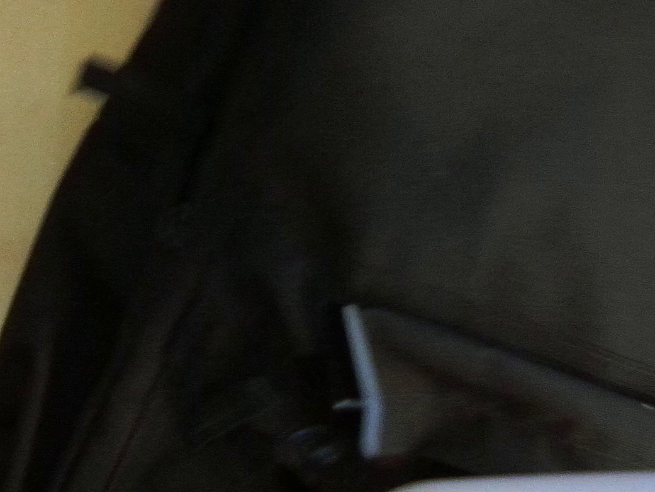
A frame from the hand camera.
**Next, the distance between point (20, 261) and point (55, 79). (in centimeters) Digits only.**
7.6

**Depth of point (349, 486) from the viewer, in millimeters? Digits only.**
97

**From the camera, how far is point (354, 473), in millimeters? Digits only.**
99

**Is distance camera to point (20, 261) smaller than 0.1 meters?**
nope

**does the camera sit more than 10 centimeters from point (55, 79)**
yep

